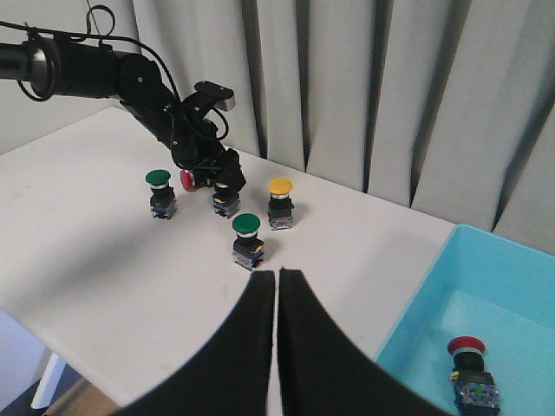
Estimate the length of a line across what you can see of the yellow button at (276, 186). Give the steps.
Physical span ≈ 3.5 cm
Opposite edges: (268, 186), (291, 186)
Span in pixels = 291 − 268 = 23 px
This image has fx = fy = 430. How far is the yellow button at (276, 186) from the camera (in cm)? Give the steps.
Distance from the camera = focal length × physical span / span in pixels = 430 × 3.5 / 23 = 65.4 cm
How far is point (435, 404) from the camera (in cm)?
45.3
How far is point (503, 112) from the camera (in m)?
0.543
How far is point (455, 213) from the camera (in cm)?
67.7
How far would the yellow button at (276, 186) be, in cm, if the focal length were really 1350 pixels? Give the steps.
Distance from the camera = focal length × physical span / span in pixels = 1350 × 3.5 / 23 = 205.4 cm
